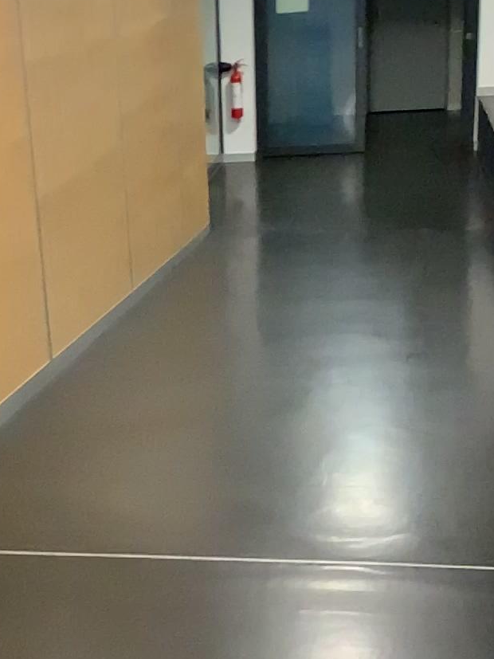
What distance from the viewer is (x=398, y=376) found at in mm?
4629

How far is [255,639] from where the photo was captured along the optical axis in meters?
2.73

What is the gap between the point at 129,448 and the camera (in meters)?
3.98

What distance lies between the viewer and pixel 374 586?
2959 mm

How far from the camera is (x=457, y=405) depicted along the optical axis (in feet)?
14.0

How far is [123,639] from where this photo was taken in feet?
9.02

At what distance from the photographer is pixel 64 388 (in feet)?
15.5

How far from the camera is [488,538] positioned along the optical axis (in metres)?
3.20
